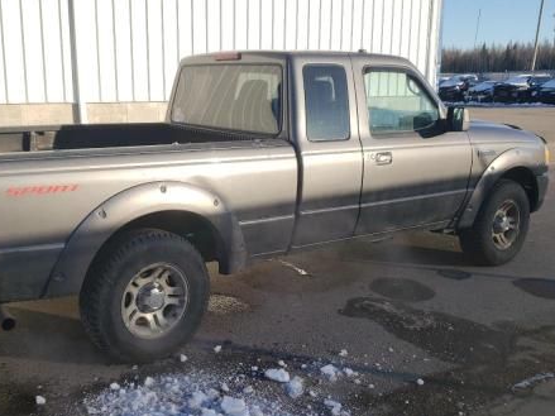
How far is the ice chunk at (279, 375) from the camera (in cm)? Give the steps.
Endpoints: (264, 373), (290, 377)
Actual size ≈ 15.6 cm
Size in the image = √((290 − 264)² + (377 − 373)²) = 26 px
Focal length ≈ 610 px
Depth = focal length × actual size ÷ size in the image = 610 × 15.6 ÷ 26 = 366.0 cm
